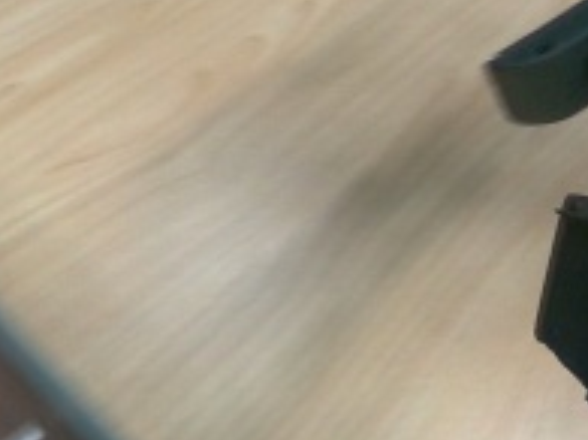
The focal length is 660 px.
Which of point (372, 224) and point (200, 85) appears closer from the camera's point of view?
point (372, 224)

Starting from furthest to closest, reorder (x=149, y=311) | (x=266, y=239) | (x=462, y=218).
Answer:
1. (x=462, y=218)
2. (x=266, y=239)
3. (x=149, y=311)

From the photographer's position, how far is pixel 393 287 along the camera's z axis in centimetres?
27.3

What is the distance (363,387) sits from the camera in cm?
24.5

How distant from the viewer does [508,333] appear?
0.269 m

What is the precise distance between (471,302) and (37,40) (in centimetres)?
25.1

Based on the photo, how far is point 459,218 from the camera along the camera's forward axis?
0.301m

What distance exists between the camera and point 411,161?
319mm

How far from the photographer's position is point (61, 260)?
0.838ft

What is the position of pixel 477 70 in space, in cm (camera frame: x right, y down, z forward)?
(9.7, -8.0, 36.6)

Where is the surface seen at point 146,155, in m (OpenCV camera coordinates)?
(-0.069, -0.030, 0.296)

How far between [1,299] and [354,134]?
0.179 meters

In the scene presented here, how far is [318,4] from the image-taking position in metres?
0.385

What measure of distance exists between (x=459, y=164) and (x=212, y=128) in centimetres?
11.8

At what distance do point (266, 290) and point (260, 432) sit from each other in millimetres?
57

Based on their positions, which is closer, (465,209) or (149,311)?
(149,311)

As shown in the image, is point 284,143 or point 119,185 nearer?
point 119,185

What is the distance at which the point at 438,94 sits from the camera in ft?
1.149

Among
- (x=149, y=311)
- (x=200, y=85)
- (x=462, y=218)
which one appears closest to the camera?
(x=149, y=311)

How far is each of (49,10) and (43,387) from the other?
268mm

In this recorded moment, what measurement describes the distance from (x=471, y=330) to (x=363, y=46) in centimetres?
17.3

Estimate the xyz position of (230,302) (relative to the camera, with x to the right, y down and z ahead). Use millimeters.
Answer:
(-25, 32, 257)

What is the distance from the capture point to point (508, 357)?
0.263 metres
